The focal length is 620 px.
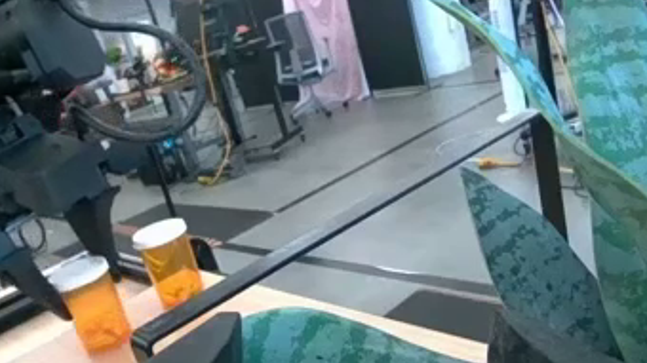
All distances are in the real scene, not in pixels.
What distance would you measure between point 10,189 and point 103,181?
64 millimetres

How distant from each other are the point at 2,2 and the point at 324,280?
2.351 m

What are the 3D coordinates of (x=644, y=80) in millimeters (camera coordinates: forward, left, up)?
(183, -94, 29)

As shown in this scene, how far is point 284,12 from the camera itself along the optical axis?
531.3cm

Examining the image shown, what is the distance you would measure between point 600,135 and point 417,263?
245.6cm

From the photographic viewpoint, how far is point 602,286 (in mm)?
164

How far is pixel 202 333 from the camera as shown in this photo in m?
0.092

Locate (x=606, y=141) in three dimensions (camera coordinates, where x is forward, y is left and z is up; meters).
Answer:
(0.177, -0.081, 0.011)

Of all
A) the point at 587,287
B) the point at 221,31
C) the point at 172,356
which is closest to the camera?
the point at 172,356

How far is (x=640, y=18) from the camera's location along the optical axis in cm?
19.0

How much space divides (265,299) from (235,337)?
18.51 inches

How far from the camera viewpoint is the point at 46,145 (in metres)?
0.436

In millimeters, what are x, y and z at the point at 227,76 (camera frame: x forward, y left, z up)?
(5049, 789, 847)

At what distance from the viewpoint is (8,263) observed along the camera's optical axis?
0.438 metres

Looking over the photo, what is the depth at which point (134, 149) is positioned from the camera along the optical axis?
1.623 feet

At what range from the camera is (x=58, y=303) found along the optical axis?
18.78 inches

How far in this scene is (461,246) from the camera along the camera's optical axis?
2.642 m

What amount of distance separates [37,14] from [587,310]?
0.386 metres

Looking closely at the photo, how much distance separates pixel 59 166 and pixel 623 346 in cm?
37.3

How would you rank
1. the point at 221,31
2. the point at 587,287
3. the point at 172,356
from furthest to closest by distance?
the point at 221,31, the point at 587,287, the point at 172,356

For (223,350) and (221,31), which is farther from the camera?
(221,31)

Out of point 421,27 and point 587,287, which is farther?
point 421,27

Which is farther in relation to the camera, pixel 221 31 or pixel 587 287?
pixel 221 31
